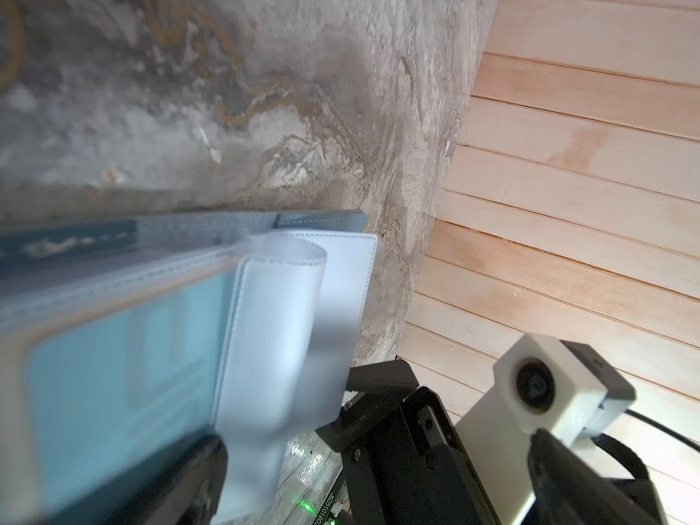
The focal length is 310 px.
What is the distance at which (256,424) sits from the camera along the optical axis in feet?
0.334

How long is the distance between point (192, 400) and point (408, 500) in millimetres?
132

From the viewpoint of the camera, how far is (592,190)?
0.437 meters

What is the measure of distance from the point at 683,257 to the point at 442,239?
1.130 feet

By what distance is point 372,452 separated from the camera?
183 mm

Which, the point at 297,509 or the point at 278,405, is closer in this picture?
the point at 278,405

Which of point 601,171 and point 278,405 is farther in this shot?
point 601,171

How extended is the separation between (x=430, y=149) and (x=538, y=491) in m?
0.271

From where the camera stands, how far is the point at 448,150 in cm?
38.9

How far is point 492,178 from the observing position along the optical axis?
492 millimetres

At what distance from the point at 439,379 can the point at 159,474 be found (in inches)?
24.06

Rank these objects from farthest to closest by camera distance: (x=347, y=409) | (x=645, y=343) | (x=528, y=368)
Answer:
1. (x=645, y=343)
2. (x=347, y=409)
3. (x=528, y=368)

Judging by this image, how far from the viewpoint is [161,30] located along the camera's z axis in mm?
66

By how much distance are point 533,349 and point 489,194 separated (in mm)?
425

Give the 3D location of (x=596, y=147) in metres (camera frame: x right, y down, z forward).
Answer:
(0.358, -0.155, 0.424)

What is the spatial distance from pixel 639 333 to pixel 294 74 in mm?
614

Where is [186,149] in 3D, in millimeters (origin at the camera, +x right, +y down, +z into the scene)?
(-38, -25, 78)

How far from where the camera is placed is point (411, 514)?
0.152 meters

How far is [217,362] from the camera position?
0.284 ft

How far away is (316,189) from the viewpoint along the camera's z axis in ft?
0.443

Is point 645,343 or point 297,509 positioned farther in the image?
point 645,343

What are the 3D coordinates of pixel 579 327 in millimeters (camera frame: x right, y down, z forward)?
(387, 101, 486)

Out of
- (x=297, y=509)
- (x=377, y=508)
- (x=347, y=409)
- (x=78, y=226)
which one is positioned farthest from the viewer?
(x=297, y=509)
